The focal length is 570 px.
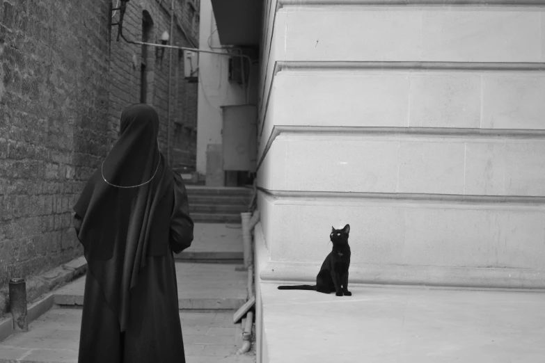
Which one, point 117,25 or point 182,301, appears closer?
point 182,301

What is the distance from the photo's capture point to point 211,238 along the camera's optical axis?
10891mm

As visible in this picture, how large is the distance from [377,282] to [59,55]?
5.79 m

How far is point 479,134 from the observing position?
13.4 feet

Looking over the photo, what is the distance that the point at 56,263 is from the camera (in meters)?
8.01

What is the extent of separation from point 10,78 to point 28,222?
1784 mm

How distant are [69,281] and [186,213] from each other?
546 centimetres

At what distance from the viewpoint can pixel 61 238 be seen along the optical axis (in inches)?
322

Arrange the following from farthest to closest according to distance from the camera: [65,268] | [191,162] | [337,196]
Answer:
[191,162]
[65,268]
[337,196]

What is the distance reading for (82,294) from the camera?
714 cm

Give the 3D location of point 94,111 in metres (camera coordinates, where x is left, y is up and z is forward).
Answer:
(2.96, 1.16, 9.52)

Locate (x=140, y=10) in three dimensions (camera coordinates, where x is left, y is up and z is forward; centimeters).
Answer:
(305, 396, 1320)

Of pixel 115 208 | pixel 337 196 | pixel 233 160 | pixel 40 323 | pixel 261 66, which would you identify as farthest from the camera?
pixel 233 160

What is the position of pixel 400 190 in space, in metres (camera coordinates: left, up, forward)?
(-0.91, -0.07, 4.07)

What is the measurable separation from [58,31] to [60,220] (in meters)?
2.62

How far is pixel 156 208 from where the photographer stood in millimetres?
3143

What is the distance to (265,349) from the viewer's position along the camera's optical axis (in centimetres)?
270

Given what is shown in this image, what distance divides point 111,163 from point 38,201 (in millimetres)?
4718

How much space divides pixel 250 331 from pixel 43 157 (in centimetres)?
373

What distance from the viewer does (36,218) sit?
23.7 ft

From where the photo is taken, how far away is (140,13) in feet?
43.1

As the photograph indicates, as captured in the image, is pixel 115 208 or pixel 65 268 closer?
pixel 115 208

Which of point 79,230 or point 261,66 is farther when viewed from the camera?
point 261,66
